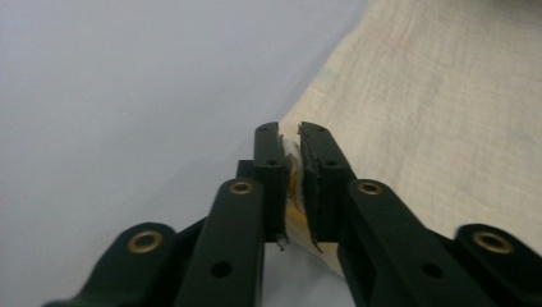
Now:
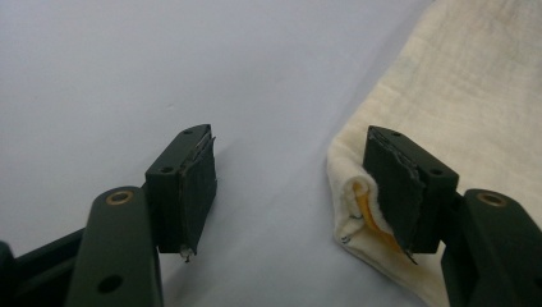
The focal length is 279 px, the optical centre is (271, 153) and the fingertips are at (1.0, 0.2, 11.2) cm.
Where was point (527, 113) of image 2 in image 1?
[418, 120]
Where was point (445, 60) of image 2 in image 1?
[360, 73]
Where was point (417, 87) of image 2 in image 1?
[339, 91]
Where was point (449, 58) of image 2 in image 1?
[362, 71]
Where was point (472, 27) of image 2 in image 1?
[378, 51]
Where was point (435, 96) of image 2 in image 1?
[354, 99]
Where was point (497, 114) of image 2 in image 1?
[400, 118]
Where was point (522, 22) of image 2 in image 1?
[417, 50]
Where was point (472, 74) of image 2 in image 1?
[381, 86]
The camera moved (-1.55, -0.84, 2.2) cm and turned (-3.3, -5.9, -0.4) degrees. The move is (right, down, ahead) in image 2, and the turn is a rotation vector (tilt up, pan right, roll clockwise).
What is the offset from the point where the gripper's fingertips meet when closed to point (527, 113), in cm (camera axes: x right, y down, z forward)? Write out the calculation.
In image 1: (418, 120)
Lens distortion: small
Corrected for the turn = (418, 120) rotated by (3.3, 5.9, 0.4) degrees = (459, 102)
Parallax in x = 459 - 527 = -68 px
Pixels from centre = 459 - 271 = 188 px
Depth = (focal length * move right - pixels from centre * move ahead) / parallax = (279 * (-1.55) - 188 * 2.2) / (-68) = (-432.45 - 413.6) / (-68) = -846.05 / (-68) = 12.4 cm
Right of the camera = (x - centre x) * depth / focal length = (527 - 271) * 12.4 / 279 = 11.4 cm
Down from the camera = (y - centre y) * depth / focal length = (113 - 153) * 12.4 / 279 = -1.8 cm
Offset = (right, down, depth) - fingertips = (11.4, -1.8, 12.4) - (1.0, 0.2, 11.2) = (10.4, -2.0, 1.2) cm
Between the fingers? no
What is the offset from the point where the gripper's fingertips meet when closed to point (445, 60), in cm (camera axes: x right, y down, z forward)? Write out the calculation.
In image 1: (360, 73)
Lens distortion: small
Corrected for the turn = (360, 73) rotated by (3.3, 5.9, 0.4) degrees = (396, 52)
Parallax in x = 396 - 445 = -49 px
Pixels from centre = 396 - 271 = 125 px
Depth = (focal length * move right - pixels from centre * move ahead) / parallax = (279 * (-1.55) - 125 * 2.2) / (-49) = (-432.45 - 275) / (-49) = -707.45 / (-49) = 14.4 cm
Right of the camera: about 9.1 cm
Down from the camera: about -4.9 cm
Offset = (right, down, depth) - fingertips = (9.1, -4.9, 14.4) - (1.0, 0.2, 11.2) = (8.1, -5.1, 3.2) cm
Between the fingers? no
